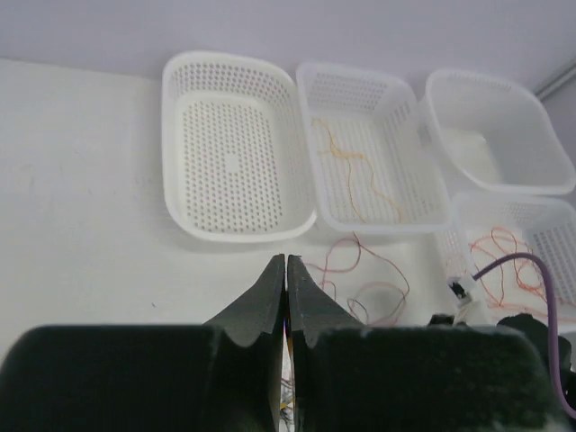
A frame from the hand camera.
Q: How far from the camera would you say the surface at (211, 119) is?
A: around 0.674 metres
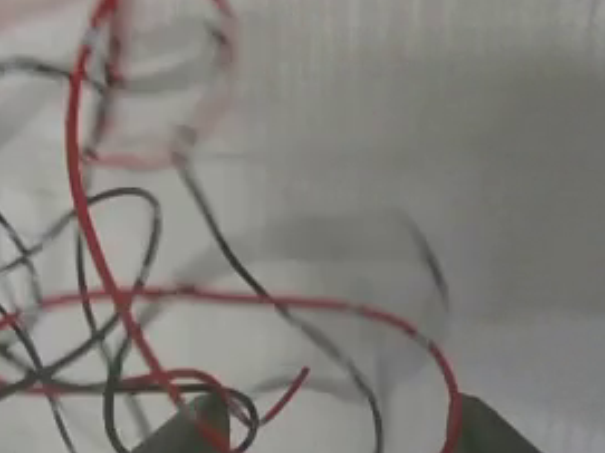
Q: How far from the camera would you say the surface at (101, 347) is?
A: around 0.208 metres
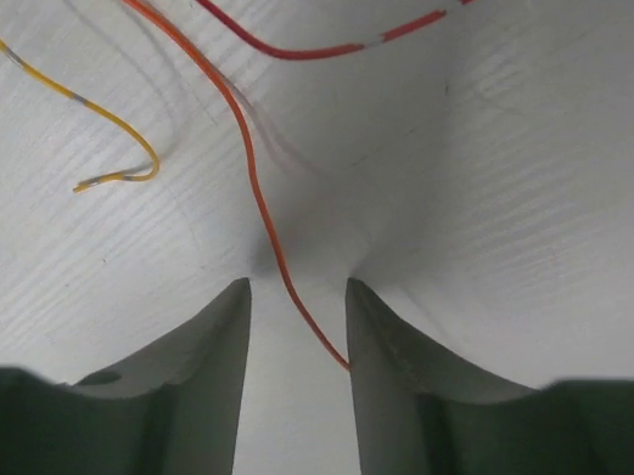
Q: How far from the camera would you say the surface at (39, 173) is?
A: around 0.137 metres
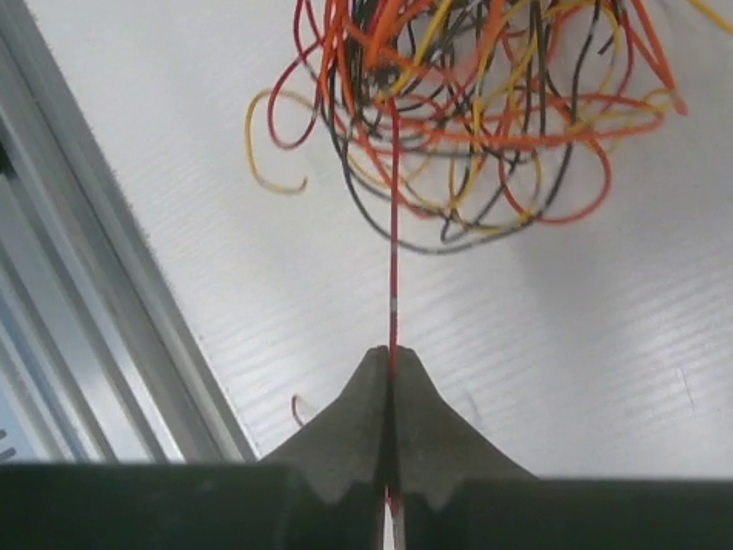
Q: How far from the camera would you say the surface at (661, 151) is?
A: around 0.188 metres
